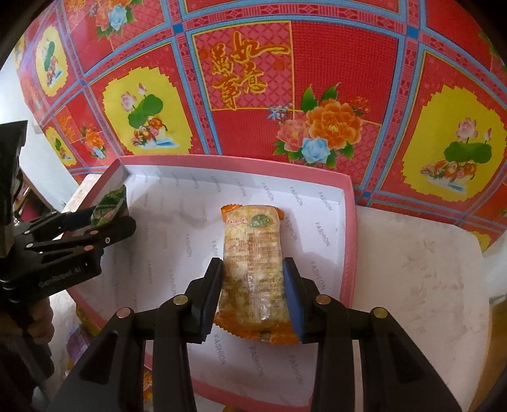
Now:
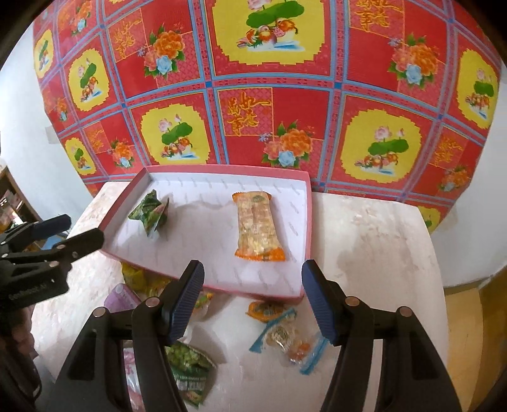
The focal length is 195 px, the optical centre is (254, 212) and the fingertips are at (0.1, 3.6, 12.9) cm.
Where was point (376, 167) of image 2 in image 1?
[446, 179]
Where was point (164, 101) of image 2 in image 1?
[123, 67]
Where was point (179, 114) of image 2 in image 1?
[142, 83]
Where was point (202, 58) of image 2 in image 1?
out of view
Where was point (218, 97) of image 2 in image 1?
[194, 47]
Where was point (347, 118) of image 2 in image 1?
[425, 92]
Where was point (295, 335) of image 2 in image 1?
out of view
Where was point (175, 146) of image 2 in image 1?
[146, 131]
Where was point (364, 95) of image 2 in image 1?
[452, 61]
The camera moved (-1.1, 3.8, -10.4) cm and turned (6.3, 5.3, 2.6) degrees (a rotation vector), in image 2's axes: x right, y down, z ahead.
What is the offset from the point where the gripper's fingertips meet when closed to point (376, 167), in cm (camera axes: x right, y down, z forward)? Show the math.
Same point in image 1: (446, 179)
Lens distortion: too large to triangulate
Estimated depth ≈ 22.8 cm
Right of the camera ≈ 17.0 cm
Down from the camera ≈ -6.3 cm
From the fingertips = (right, down, depth) - fingertips = (17.0, -6.3, 22.8) - (0.1, 3.6, 12.9) = (16.9, -9.9, 9.9) cm
Is that point where the fingertips would close? no
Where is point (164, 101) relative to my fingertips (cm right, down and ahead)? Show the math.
Same point in image 1: (123, 67)
Lens distortion: too large to triangulate
Estimated depth ≈ 21.2 cm
Right of the camera ≈ -12.1 cm
Down from the camera ≈ -15.0 cm
From the fingertips = (right, down, depth) - fingertips = (-12.1, -15.0, 21.2) - (0.1, 3.6, 12.9) = (-12.2, -18.6, 8.3) cm
Is that point where the fingertips would close? no
